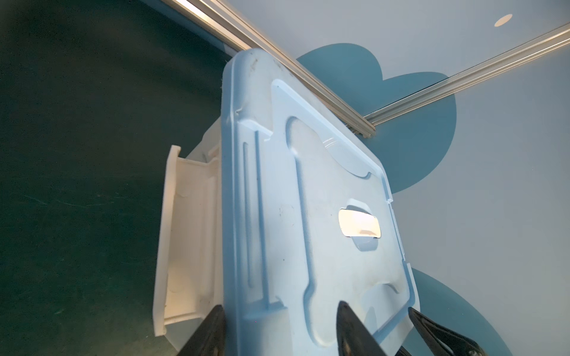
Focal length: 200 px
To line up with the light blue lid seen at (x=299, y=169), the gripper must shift right.
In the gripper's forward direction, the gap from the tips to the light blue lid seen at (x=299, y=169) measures 3.5 in.
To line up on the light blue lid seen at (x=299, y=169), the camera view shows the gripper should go up.
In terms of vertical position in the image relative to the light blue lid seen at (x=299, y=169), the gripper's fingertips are further down.
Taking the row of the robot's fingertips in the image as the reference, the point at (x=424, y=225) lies above it.
